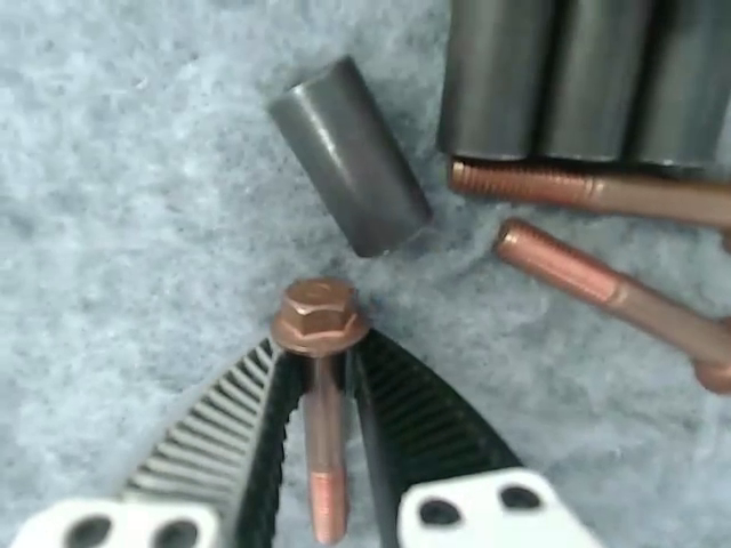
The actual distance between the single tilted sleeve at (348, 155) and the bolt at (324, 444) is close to 2.7 inches.
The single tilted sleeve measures 0.7 inches across.
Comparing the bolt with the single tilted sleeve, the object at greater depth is the bolt.
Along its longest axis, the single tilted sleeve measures 1.3 inches.
